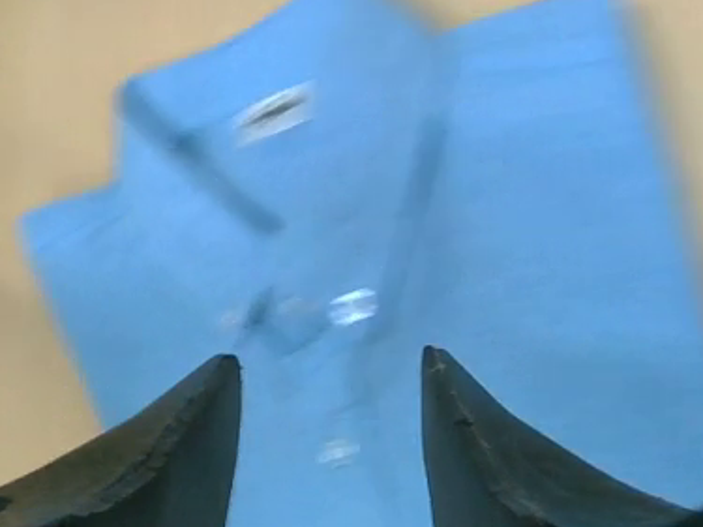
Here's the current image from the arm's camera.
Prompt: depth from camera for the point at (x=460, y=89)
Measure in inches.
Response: The depth is 10.5 inches.

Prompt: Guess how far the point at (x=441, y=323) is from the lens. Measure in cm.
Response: The camera is 26.6 centimeters from the point at (x=441, y=323).

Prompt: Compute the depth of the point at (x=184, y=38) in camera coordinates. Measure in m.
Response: The depth is 0.341 meters.

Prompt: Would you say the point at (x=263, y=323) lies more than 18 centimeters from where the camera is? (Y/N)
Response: Y

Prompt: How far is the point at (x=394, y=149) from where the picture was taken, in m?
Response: Estimated at 0.268 meters.

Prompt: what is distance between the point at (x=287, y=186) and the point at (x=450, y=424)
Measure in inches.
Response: About 7.8 inches, straight-line.

